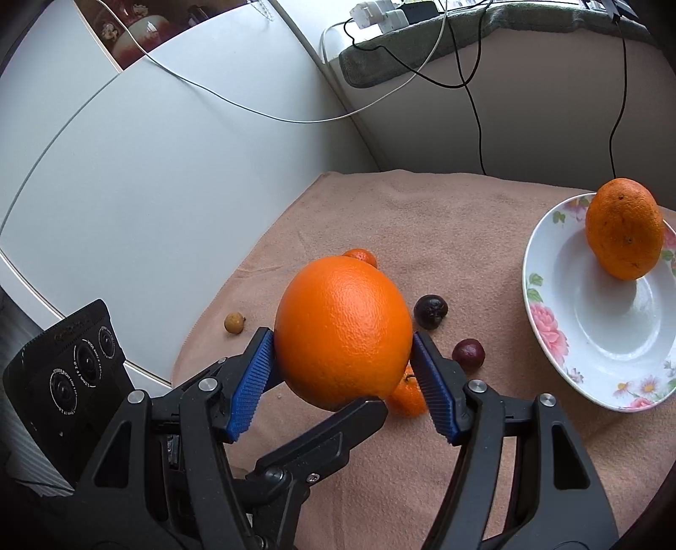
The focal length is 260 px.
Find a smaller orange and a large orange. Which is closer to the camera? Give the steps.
Smaller orange: pixel (407, 402), depth ≈ 14.3 cm
Large orange: pixel (343, 327), depth ≈ 9.0 cm
Comparison: 9.0 < 14.3
Closer to the camera: large orange
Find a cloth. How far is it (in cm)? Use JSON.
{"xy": [454, 235], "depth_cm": 23.7}
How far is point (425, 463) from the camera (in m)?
0.127
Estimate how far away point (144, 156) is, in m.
0.260
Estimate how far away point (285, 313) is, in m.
0.103
